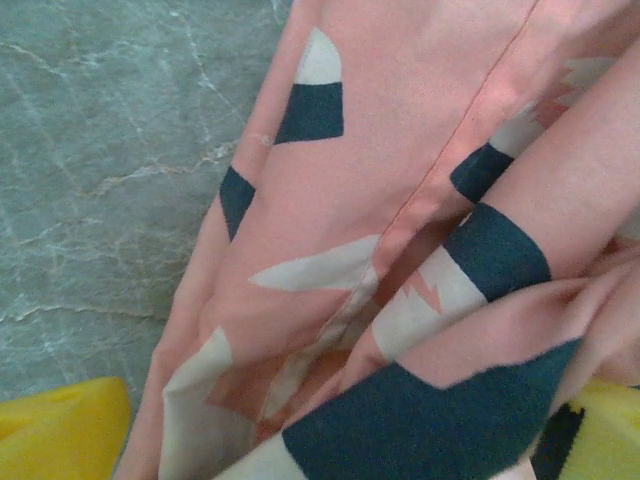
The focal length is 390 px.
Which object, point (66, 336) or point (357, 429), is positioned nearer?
point (357, 429)

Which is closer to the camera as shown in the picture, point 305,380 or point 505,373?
point 505,373

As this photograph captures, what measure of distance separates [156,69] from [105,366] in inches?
3.45

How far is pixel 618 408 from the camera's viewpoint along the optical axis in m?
0.07

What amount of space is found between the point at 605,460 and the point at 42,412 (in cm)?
9.9

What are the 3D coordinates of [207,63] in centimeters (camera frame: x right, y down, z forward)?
(-2.6, -4.3, 9.5)

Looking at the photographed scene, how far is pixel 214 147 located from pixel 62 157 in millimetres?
40

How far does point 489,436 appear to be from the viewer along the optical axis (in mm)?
64

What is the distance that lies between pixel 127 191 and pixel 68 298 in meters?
0.04

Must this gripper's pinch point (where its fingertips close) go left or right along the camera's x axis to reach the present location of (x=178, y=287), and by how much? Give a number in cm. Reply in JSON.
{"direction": "left", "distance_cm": 3.8}

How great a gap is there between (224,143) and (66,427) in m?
0.07

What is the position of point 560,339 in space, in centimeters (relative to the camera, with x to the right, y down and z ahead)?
(4.2, 1.7, 6.7)

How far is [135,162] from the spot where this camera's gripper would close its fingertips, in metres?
0.07

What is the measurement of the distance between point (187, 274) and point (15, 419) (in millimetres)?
45

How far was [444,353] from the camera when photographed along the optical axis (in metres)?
0.07

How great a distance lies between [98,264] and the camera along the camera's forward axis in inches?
4.32

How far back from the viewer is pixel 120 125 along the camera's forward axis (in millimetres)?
99

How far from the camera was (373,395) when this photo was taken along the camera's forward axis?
0.07m

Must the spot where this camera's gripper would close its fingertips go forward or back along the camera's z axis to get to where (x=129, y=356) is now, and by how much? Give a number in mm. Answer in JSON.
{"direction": "forward", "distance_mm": 25}

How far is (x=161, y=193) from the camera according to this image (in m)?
0.10

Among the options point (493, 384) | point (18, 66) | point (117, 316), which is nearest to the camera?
point (493, 384)

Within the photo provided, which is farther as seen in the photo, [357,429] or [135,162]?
[135,162]

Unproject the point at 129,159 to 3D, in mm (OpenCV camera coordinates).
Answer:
(-48, -21, 101)

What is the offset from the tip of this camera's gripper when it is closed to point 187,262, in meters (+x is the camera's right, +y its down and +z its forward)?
(-0.037, -0.029, 0.016)

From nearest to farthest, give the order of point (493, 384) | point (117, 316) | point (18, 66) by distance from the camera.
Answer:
1. point (493, 384)
2. point (18, 66)
3. point (117, 316)

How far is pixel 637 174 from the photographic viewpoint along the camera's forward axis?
0.226 ft

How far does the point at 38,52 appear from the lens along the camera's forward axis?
9.3cm
